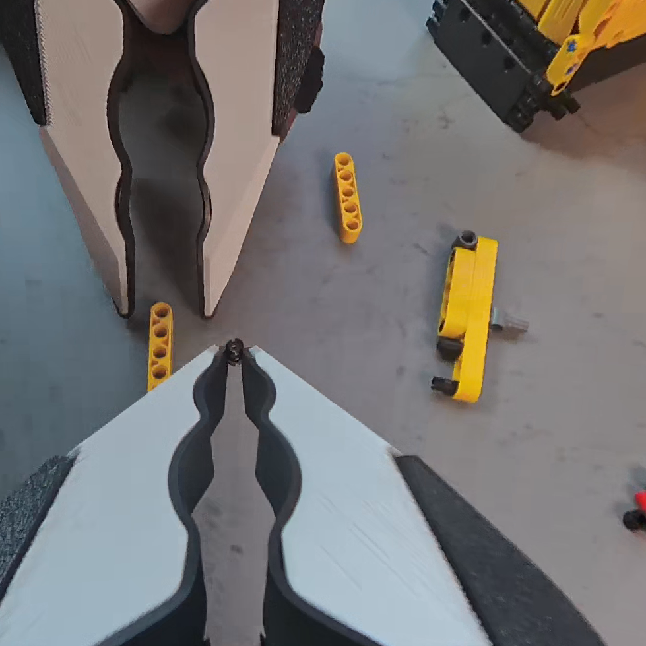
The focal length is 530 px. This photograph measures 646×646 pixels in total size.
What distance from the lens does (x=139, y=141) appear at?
23.4 cm

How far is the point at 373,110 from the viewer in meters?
0.27

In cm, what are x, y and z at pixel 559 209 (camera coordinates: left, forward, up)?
(-9.7, 25.6, 4.5)

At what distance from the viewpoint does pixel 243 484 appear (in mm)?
172

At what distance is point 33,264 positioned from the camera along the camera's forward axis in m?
0.20

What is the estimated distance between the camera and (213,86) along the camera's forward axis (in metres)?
0.17

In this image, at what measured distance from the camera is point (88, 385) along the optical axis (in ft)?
0.58

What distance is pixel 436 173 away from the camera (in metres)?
0.25

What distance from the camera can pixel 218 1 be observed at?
0.543 ft

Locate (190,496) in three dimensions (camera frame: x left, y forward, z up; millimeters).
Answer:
(26, 98, -34)

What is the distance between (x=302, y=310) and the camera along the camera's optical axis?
20.9 cm

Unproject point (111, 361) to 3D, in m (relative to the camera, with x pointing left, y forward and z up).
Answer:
(0.078, 0.184, -0.015)

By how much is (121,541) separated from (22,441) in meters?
0.12
